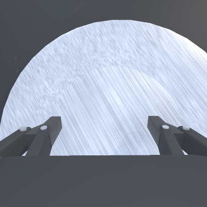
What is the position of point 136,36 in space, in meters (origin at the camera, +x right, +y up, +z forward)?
(0.034, 0.071, 0.132)

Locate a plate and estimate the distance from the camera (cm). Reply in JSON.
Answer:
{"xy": [126, 89], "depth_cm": 13.7}

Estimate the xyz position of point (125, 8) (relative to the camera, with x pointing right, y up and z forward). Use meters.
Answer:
(0.027, 0.118, 0.150)

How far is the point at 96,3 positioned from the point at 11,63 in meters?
0.130

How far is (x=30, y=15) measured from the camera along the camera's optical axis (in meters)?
0.162

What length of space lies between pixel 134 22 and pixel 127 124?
10.7 cm

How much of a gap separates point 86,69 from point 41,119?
0.233 ft

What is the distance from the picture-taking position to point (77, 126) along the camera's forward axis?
0.454 feet

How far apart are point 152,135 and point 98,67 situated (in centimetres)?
8.6

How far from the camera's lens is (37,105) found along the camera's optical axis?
0.138 metres

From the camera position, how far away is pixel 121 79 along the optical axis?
13.8 centimetres

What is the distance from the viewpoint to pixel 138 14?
147mm

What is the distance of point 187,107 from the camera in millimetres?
127

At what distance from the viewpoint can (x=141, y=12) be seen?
147 mm

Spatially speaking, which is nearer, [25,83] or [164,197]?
[164,197]

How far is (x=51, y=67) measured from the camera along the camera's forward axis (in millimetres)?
139
